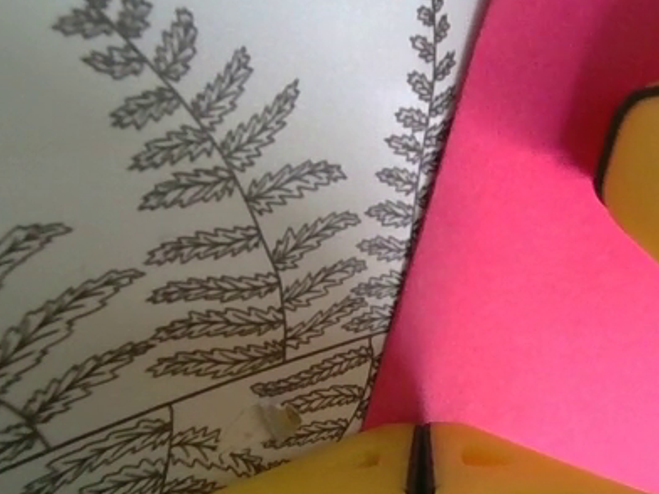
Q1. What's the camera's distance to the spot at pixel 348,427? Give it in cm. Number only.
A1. 8.7

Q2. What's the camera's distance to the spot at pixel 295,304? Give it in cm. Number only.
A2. 7.5

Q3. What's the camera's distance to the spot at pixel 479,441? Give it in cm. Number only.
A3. 8.2

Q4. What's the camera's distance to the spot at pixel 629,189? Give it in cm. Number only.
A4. 7.5

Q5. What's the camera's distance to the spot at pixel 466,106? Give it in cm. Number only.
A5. 7.7

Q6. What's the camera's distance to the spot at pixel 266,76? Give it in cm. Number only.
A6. 6.3

